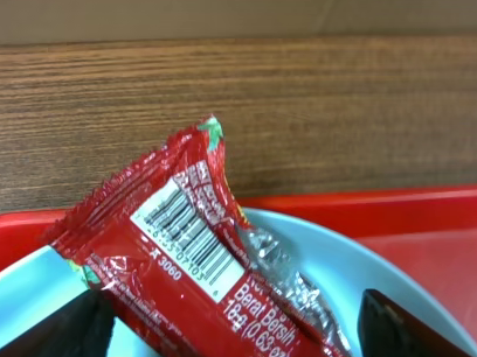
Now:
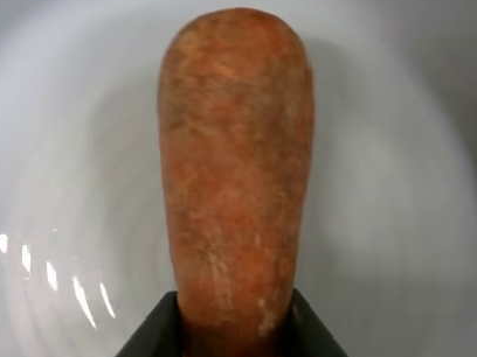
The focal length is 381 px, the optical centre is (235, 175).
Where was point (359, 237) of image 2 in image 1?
out of view
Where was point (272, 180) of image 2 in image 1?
out of view
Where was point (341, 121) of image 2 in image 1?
out of view
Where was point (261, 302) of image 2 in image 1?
out of view
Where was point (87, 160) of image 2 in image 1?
out of view
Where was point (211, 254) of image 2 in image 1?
out of view
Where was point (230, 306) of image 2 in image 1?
out of view
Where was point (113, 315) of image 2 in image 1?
out of view
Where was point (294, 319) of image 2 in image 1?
on the gripper
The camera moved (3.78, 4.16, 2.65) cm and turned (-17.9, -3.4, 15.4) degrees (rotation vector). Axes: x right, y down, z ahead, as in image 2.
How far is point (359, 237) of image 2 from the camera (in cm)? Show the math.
In image 1: out of view, so can't triangulate
Depth by eye ≈ 10.1 cm
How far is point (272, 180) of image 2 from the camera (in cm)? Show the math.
In image 1: out of view, so can't triangulate
Depth by eye ≈ 7.5 cm
